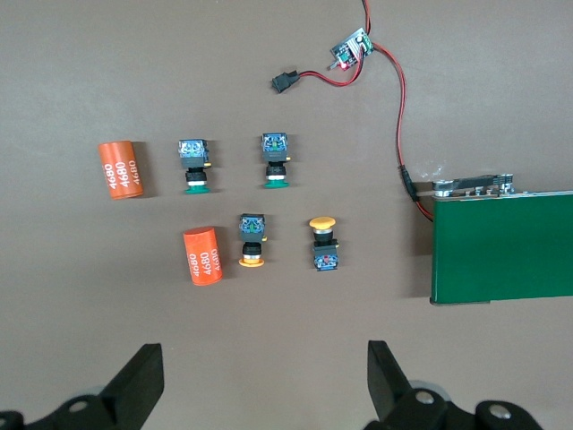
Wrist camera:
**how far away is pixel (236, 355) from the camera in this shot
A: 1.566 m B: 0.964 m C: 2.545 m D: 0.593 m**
D

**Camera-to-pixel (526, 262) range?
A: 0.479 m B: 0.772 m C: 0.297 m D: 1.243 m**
A

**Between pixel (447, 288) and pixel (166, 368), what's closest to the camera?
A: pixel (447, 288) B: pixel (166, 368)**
A

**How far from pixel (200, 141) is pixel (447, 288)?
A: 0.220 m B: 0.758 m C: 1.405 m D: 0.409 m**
D

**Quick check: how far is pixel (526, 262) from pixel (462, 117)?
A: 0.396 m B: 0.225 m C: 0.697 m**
B

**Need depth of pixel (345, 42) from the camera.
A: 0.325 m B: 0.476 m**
B

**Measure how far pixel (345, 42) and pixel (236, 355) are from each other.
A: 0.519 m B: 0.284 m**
A

